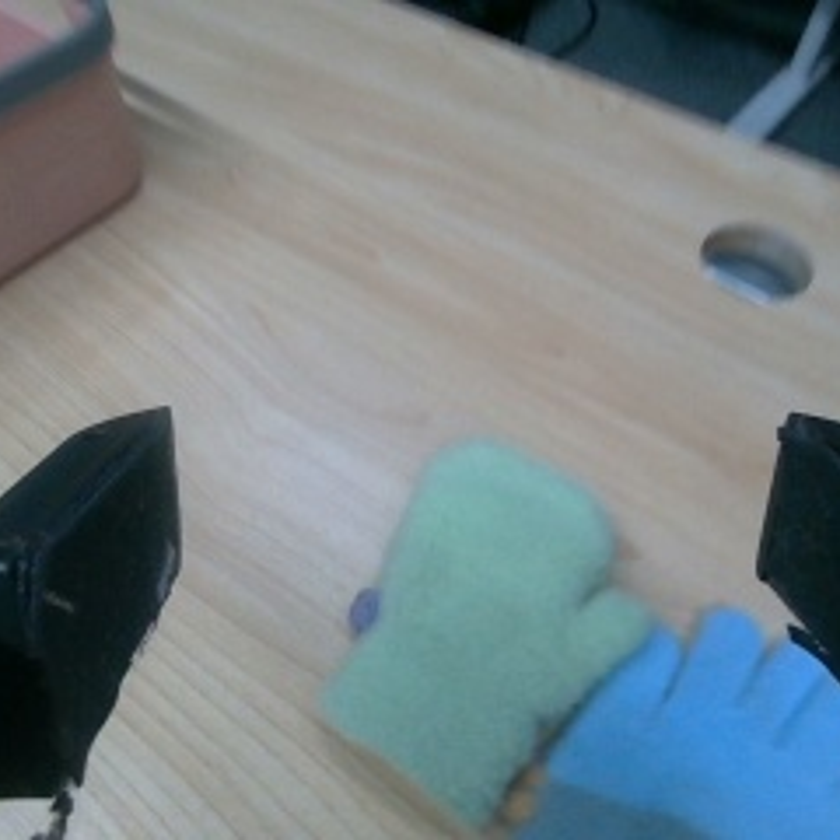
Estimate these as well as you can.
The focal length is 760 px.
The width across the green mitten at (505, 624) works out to 72 millimetres.
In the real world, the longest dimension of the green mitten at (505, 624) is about 103 millimetres.
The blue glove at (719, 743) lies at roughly 221 millimetres from the camera.
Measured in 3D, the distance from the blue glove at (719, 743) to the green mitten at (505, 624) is 70 millimetres.
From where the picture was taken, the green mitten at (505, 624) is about 232 millimetres away.
